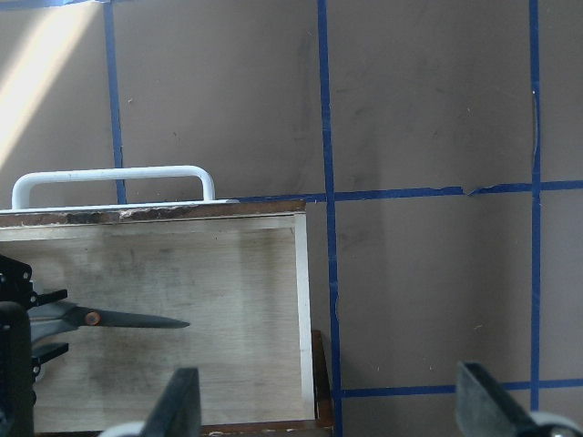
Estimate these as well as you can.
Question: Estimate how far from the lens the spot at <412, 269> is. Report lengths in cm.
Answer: Estimated at 49.7 centimetres.

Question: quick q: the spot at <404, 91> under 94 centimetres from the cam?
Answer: Yes

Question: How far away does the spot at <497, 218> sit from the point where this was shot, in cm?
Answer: I'd estimate 49.0 centimetres.

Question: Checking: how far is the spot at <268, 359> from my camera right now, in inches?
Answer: Approximately 15.0 inches.

